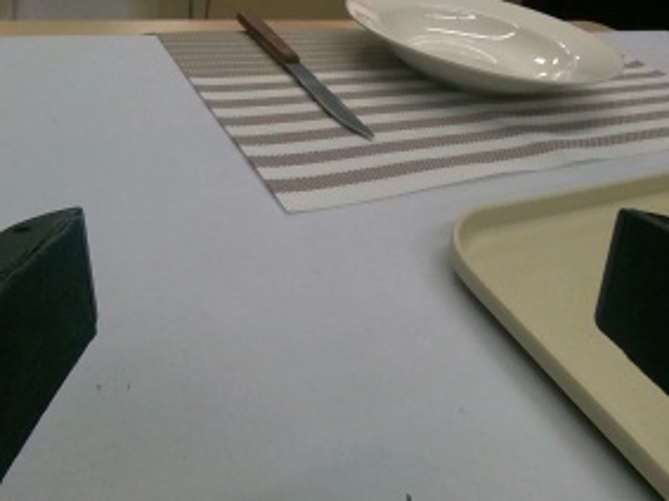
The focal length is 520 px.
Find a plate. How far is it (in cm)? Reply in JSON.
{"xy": [481, 36], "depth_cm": 45.9}
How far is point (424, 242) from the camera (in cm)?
22.8
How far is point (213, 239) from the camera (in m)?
0.211
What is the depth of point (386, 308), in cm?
19.3
